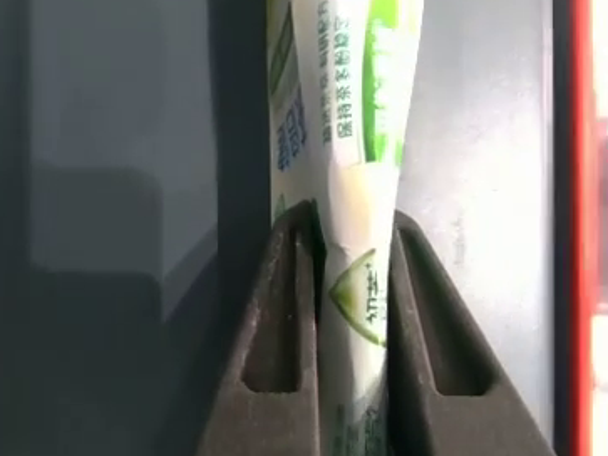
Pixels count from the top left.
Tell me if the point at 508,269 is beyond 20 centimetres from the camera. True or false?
False.
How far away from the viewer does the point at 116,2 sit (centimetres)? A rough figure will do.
16 centimetres.
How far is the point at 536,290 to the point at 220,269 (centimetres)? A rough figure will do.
10 centimetres.
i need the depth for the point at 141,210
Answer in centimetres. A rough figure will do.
15 centimetres.
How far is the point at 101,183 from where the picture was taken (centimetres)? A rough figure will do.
15 centimetres.
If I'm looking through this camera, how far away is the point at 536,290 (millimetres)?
165 millimetres.
